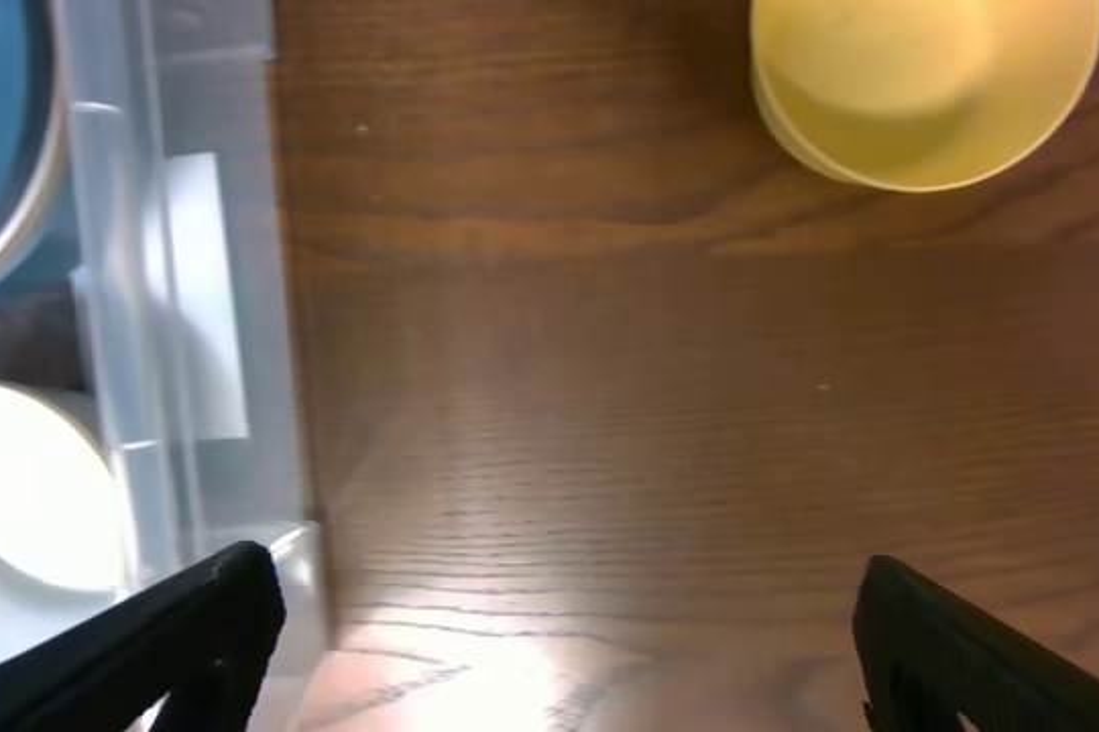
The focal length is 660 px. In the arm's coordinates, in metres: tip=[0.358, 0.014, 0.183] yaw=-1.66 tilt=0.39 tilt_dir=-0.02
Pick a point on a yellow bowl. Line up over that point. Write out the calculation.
Yellow bowl: pixel (914, 90)
Where the gripper would land: (572, 425)
Offset right in the image ≈ 0.140 m
Offset up in the image ≈ 0.141 m
Image right, in the arm's axes = (cos(yaw), sin(yaw)) = (cos(-1.66), sin(-1.66)) = (-0.089, -0.996)
Image up, in the arm's axes = (-sin(yaw), cos(yaw)) = (0.996, -0.089)
Move = offset right × image right + offset up × image up = 0.140 × (-0.089, -0.996) + 0.141 × (0.996, -0.089) = (0.128, -0.152) m
Target = tip + move = (0.358, 0.014) + (0.128, -0.152) = (0.486, -0.138) m
Length of the move = √(0.128² + (-0.152)²) = 0.199 m
Already lined up (within 0.02 m)? 0.199 ≥ 0.02, so no
